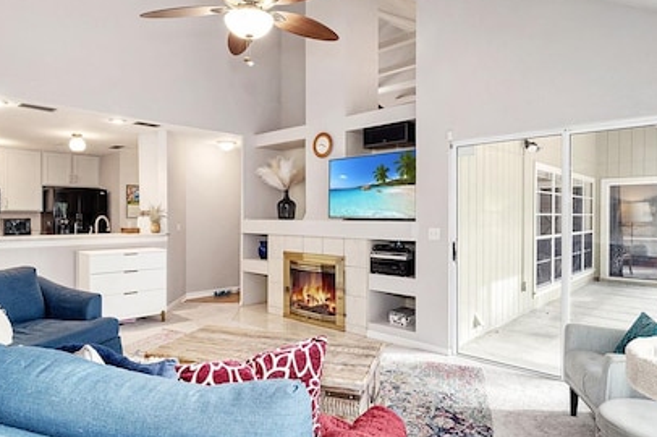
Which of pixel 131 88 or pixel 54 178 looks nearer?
pixel 131 88

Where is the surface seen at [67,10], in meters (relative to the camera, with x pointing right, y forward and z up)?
(-2.44, 4.19, 1.93)

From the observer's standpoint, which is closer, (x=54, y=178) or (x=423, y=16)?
(x=423, y=16)

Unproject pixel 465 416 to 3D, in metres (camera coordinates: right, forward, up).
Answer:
(0.83, 3.02, -1.23)

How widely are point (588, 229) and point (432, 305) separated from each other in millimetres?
1422

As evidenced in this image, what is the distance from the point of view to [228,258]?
24.5ft

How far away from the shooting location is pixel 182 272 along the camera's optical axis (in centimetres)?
662

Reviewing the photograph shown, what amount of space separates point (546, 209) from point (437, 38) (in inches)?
70.3

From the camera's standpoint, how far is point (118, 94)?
464 cm

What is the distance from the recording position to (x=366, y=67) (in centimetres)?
558

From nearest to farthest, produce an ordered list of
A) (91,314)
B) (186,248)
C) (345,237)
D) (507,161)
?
(91,314) → (507,161) → (345,237) → (186,248)

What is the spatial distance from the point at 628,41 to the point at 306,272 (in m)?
3.66

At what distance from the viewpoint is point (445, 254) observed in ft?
14.3

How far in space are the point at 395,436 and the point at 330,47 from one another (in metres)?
4.85

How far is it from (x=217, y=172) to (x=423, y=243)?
3.75 m

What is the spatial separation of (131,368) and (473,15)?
3991 millimetres

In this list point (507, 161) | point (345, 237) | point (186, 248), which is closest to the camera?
point (507, 161)

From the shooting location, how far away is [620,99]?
3.47 metres

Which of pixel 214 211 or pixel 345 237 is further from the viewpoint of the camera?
pixel 214 211

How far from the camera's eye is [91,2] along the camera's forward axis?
14.4ft

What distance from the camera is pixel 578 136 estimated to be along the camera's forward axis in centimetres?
373

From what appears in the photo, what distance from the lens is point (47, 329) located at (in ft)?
10.1

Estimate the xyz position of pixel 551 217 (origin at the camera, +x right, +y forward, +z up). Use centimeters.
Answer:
(181, 406, 1)
